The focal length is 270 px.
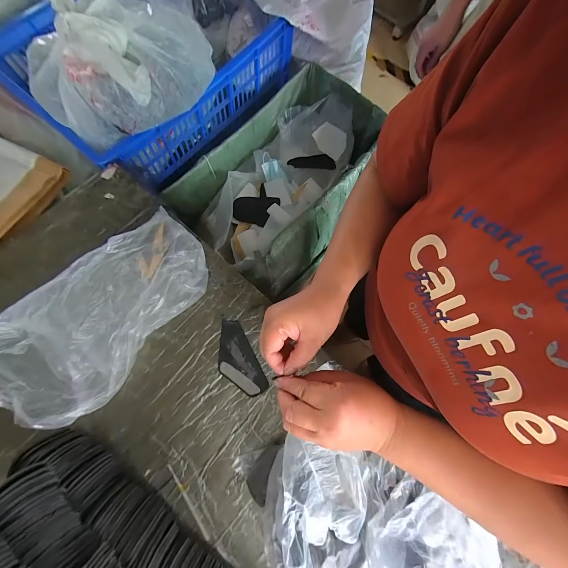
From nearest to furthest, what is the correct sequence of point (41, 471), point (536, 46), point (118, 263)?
1. point (536, 46)
2. point (41, 471)
3. point (118, 263)

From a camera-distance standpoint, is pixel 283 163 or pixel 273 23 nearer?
pixel 273 23

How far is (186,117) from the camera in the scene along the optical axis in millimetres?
661

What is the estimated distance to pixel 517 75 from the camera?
0.553ft

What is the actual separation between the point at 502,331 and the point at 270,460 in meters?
0.38

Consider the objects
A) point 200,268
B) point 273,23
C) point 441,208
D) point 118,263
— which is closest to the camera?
point 441,208

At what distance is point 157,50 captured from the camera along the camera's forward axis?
19.50 inches

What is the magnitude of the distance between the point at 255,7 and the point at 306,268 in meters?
0.72

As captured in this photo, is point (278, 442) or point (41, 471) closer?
point (41, 471)

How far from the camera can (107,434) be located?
46.1 centimetres

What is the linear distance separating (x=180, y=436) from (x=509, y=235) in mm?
523

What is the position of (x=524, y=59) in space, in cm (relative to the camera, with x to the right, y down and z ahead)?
(14.6, -13.6, 16.3)

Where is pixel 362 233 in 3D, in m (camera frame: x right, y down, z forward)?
(0.098, -0.062, 0.334)

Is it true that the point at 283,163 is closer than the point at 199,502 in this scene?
No

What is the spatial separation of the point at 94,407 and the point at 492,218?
0.56 meters

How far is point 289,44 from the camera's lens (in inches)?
30.45

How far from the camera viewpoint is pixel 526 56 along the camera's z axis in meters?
0.16

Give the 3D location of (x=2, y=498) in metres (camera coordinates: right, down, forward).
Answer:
(-0.304, 0.232, 0.292)

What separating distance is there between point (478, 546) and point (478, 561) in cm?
1.5

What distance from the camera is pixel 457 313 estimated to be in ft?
0.73

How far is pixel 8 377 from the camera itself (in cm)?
40.3

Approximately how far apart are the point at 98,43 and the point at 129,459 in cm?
68.8

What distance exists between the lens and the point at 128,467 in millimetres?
445
